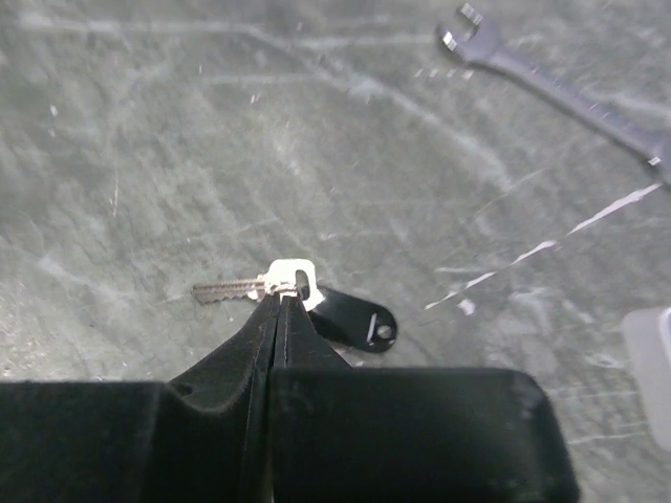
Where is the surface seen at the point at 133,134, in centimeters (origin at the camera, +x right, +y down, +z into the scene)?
(-9.1, -5.2, 19.7)

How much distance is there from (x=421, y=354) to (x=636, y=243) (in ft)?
0.47

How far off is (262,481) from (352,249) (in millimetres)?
154

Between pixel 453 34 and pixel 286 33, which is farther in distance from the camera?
pixel 453 34

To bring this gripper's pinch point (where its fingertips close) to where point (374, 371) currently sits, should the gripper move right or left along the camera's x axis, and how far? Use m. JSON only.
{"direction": "right", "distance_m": 0.020}

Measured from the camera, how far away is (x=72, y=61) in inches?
7.76

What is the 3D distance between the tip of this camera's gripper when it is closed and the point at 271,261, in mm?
55

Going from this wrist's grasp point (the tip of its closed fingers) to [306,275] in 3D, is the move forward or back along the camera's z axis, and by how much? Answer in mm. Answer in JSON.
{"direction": "forward", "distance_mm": 54}

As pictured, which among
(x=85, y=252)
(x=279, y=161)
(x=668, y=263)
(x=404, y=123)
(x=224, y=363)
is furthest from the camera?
(x=668, y=263)

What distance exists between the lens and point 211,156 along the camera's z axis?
20.4 cm

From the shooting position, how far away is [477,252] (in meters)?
0.23

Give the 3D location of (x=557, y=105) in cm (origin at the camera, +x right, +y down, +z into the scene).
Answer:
(12.5, -8.3, 26.7)

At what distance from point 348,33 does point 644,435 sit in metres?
0.25

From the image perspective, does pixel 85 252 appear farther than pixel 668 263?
No

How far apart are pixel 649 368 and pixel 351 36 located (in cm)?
22.3

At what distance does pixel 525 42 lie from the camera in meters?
0.27

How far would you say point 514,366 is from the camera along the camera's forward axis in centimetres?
22.2

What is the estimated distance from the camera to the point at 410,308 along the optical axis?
21.4 centimetres

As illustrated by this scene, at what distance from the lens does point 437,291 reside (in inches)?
8.64

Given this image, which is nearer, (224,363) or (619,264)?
(224,363)

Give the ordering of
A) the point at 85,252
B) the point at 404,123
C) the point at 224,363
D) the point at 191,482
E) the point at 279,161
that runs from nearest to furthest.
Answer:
the point at 191,482 → the point at 224,363 → the point at 85,252 → the point at 279,161 → the point at 404,123

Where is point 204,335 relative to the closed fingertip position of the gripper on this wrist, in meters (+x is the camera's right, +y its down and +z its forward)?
(-0.037, 0.017, 0.038)

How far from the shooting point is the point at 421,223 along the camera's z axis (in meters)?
0.23

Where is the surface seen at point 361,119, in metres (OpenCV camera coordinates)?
(0.013, -0.066, 0.230)

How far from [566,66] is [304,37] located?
158 millimetres

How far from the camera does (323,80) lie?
0.753 feet

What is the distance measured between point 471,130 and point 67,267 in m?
0.21
